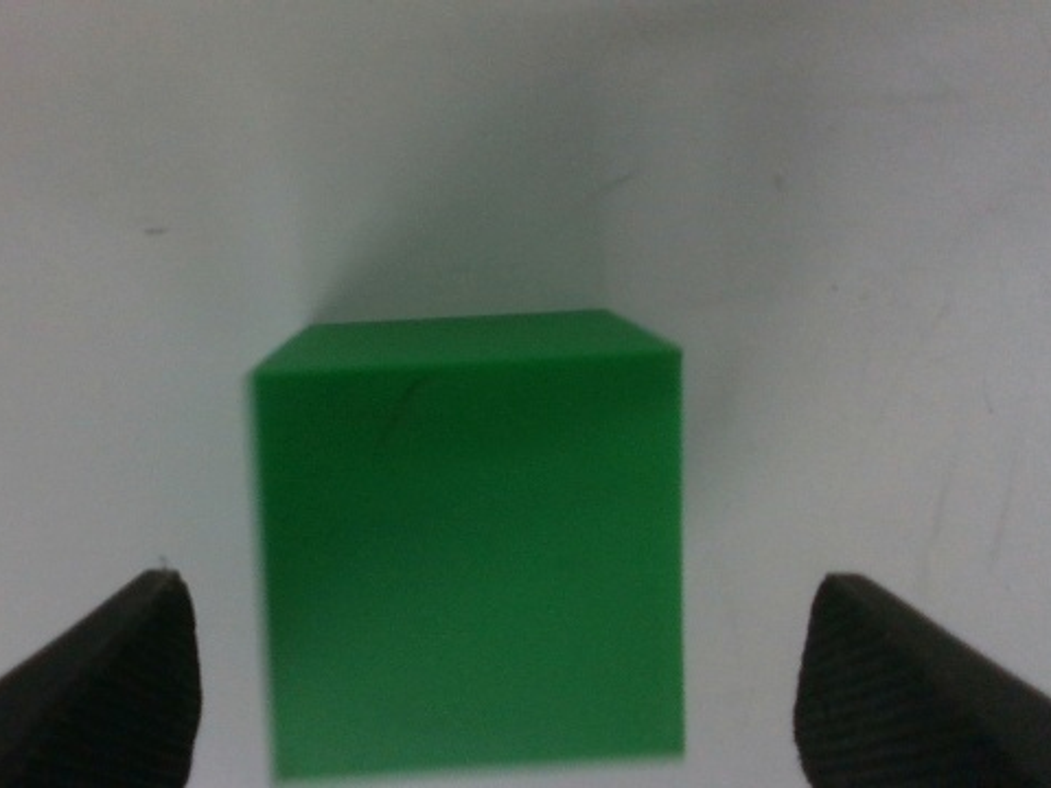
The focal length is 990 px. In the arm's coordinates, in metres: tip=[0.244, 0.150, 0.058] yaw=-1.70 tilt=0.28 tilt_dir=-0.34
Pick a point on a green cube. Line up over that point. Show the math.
Green cube: at (469, 557)
Going straight down, the gripper lands at: (488, 666)
Gap right in the image: about -0.003 m
Gap up in the image: about 0.014 m
Image right, in the arm's axes = (cos(yaw), sin(yaw)) = (cos(-1.70), sin(-1.70)) = (-0.129, -0.992)
Image up, in the arm's axes = (-sin(yaw), cos(yaw)) = (0.992, -0.129)
Move = gap right * image right + gap up * image up = -0.003 * (-0.129, -0.992) + 0.014 * (0.992, -0.129) = (0.014, 0.001) m
Goal = tip + move = (0.244, 0.150) + (0.014, 0.001) = (0.258, 0.151) m
Length of the move = sqrt(0.014^2 + 0.001^2) = 0.014 m
Already lined up (within 0.02 m)? 0.014 < 0.02, so yes
